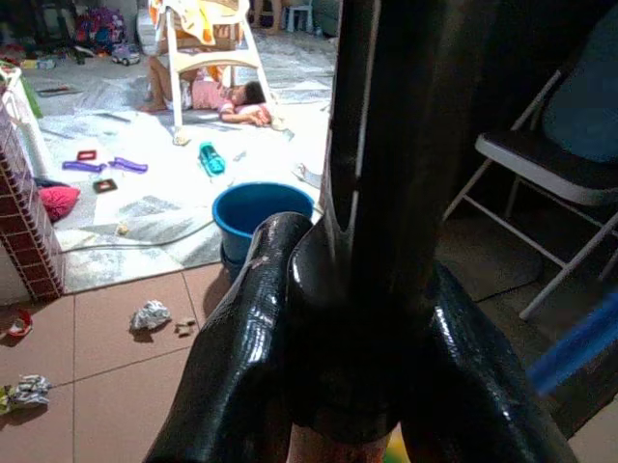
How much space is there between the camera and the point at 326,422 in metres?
0.069

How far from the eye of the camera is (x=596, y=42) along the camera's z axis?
100.7cm

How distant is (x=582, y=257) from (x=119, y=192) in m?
1.473

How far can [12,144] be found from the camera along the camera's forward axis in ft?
2.823

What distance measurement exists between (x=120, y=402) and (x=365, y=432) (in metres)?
0.907

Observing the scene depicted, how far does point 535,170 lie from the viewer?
96.5cm

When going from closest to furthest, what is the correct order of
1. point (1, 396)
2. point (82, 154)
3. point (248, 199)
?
point (1, 396), point (248, 199), point (82, 154)

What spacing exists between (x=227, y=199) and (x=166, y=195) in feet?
1.627

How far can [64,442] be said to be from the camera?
0.743 m

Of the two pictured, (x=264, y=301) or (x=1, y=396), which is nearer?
(x=264, y=301)

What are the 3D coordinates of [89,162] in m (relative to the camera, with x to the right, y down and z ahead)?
(-0.897, -0.274, 1.567)

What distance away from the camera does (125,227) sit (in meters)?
1.266

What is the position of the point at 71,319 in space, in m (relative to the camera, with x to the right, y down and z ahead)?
(-0.591, 0.220, 0.957)

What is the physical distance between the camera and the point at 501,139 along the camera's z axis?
109.4 centimetres

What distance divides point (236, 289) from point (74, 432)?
0.907m

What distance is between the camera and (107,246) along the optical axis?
118.1 centimetres

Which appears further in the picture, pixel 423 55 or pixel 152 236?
pixel 152 236
